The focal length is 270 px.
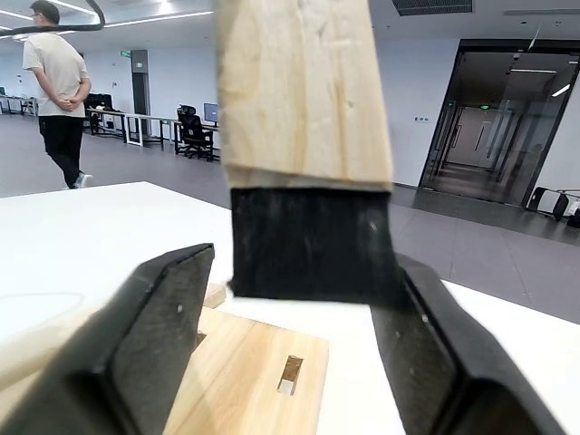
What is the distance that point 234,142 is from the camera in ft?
0.235

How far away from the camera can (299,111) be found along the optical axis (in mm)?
71

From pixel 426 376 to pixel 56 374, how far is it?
0.074m

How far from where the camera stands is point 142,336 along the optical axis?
6.2cm

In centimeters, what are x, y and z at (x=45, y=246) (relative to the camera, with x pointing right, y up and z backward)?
(-34.6, -1.9, -39.1)

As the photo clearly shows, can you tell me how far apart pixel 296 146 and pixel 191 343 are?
0.220 ft

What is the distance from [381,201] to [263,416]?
16.8cm

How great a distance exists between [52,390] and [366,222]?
72mm

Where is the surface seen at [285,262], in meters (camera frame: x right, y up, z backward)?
(-0.001, -0.008, -0.071)

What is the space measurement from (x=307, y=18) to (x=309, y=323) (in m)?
0.284

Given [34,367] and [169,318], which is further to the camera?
[34,367]

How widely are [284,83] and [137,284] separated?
63mm

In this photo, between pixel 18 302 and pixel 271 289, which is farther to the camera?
pixel 18 302

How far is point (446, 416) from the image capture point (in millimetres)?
56

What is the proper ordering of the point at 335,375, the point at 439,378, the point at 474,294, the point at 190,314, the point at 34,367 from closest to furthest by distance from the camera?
the point at 439,378 → the point at 190,314 → the point at 34,367 → the point at 335,375 → the point at 474,294

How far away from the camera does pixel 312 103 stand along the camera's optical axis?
71mm

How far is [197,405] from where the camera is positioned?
0.175 meters

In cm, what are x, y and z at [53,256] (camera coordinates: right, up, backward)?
(-31.8, -3.2, -37.1)

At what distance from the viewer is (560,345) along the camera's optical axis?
0.320 metres

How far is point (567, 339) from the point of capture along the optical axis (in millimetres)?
333

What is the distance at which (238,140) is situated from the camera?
0.234 feet

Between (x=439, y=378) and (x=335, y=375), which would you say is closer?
(x=439, y=378)

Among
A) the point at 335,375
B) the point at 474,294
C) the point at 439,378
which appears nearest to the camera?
the point at 439,378
